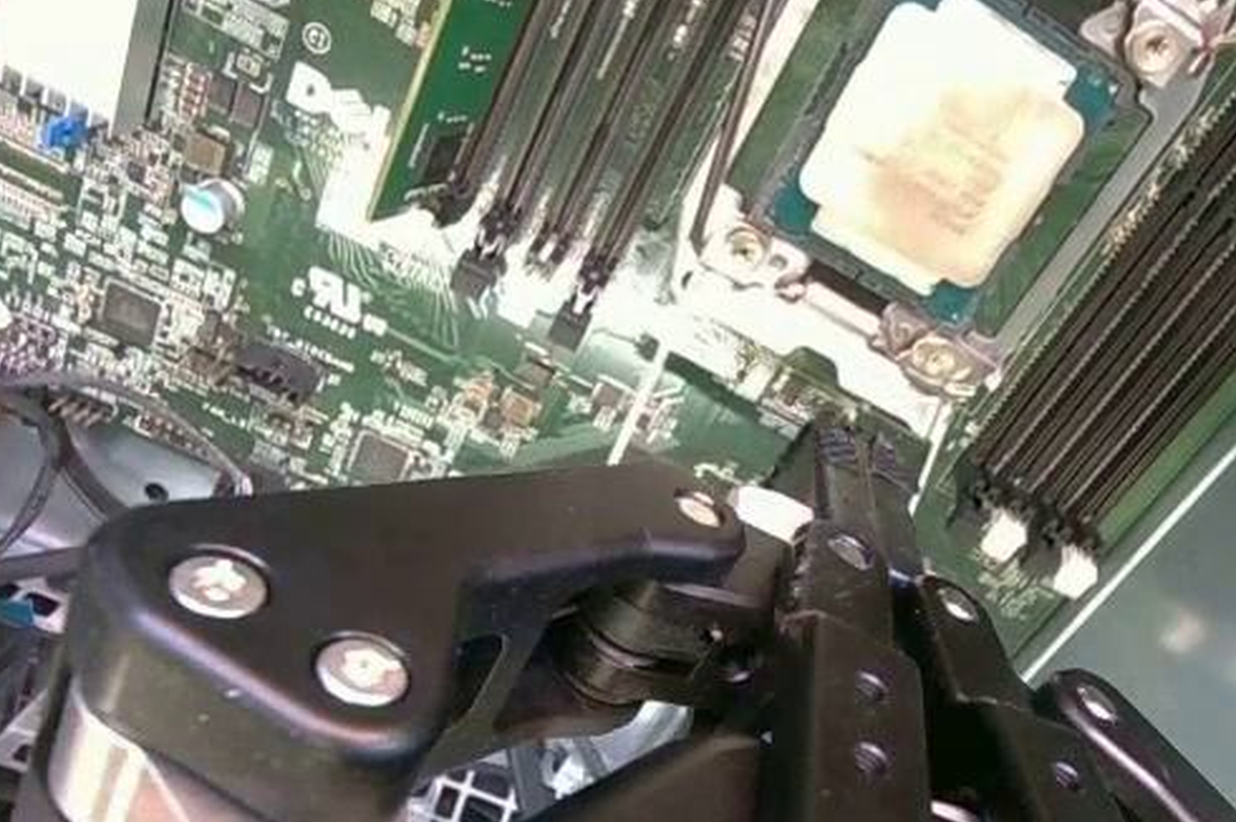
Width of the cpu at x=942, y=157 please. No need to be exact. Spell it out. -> Four centimetres.
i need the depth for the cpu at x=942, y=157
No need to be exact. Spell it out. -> Nineteen centimetres.
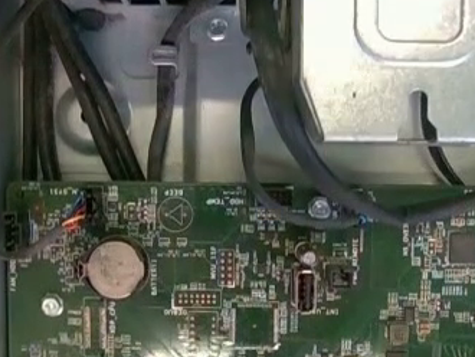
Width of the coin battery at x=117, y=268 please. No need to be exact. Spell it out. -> Two centimetres.
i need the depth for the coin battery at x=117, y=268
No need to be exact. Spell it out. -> Twenty centimetres.
